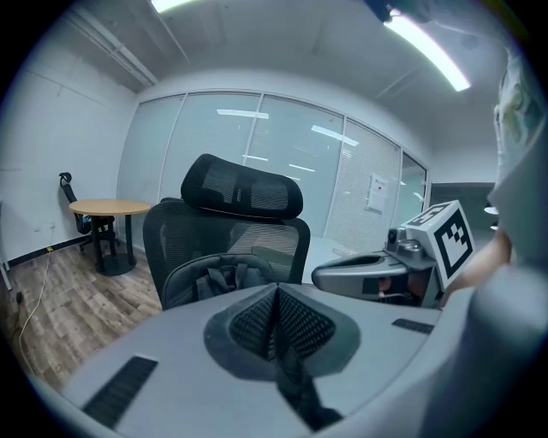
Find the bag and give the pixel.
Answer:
(224, 276)

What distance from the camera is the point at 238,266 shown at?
0.28m

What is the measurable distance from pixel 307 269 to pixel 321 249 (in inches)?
16.42

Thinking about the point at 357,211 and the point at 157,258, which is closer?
the point at 157,258

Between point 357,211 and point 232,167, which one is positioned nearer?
point 232,167

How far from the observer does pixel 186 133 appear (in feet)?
4.01

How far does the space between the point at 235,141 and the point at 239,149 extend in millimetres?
104

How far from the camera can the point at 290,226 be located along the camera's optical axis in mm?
461

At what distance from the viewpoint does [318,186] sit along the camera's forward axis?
1.37m

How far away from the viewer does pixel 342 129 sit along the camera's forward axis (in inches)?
50.22

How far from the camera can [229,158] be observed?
1305 millimetres

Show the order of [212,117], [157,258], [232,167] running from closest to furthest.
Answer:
[157,258], [232,167], [212,117]

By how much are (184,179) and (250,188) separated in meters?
0.18

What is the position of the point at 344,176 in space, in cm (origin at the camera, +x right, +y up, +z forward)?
(82.8, 50.6, 136.5)

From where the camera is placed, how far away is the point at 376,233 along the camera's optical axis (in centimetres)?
149.4

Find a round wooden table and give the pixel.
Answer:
(107, 208)

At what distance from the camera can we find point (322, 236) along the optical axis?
4.804ft

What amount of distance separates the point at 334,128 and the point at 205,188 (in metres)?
1.67

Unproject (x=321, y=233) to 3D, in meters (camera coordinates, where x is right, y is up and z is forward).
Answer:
(0.556, -0.159, 1.459)
